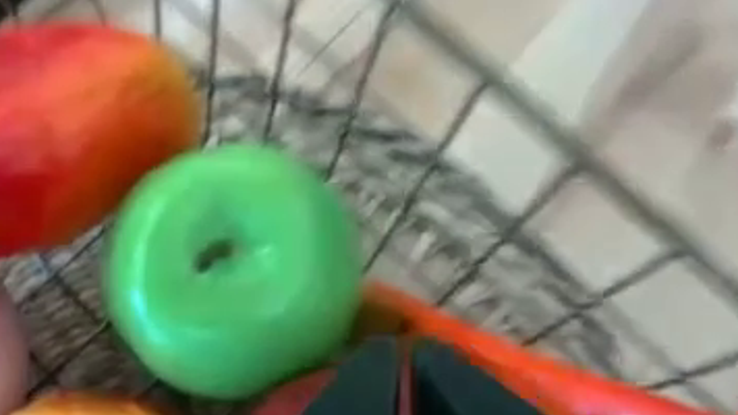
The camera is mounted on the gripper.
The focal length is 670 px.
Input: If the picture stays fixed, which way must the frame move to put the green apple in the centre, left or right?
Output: left
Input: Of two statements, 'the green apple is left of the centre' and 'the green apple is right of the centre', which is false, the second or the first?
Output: the second
